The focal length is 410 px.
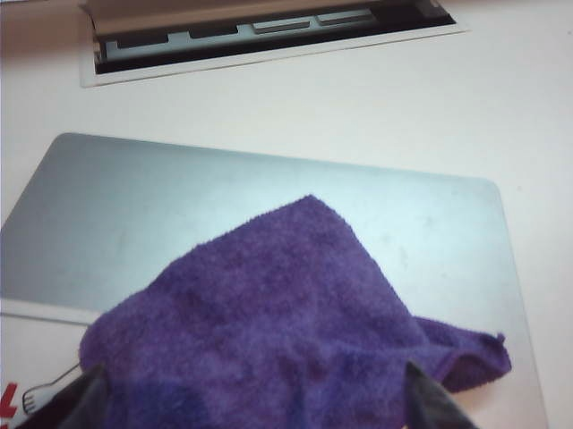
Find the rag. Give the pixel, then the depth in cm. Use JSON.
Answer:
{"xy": [286, 331], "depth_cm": 18.1}

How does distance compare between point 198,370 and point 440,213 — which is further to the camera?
point 440,213

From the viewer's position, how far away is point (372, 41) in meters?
0.436

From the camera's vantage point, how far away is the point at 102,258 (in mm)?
250

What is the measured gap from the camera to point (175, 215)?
270 millimetres

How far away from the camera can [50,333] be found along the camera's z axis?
0.223m

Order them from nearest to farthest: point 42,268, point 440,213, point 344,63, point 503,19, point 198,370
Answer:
point 198,370 < point 42,268 < point 440,213 < point 344,63 < point 503,19

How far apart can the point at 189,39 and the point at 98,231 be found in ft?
0.829

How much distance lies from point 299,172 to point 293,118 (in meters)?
0.085

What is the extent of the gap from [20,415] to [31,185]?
0.491 feet

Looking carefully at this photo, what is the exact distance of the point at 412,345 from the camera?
200mm

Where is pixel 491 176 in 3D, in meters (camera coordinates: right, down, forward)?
(0.162, -0.032, 0.334)

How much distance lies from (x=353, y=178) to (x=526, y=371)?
159mm

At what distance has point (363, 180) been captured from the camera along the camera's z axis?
296 mm

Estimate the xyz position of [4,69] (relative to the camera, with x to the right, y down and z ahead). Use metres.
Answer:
(-0.269, -0.137, 0.378)

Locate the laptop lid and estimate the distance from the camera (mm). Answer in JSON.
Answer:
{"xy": [134, 214], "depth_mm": 269}

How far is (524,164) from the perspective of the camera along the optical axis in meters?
0.343

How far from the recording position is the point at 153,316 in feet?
0.607

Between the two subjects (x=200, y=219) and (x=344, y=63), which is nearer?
(x=200, y=219)
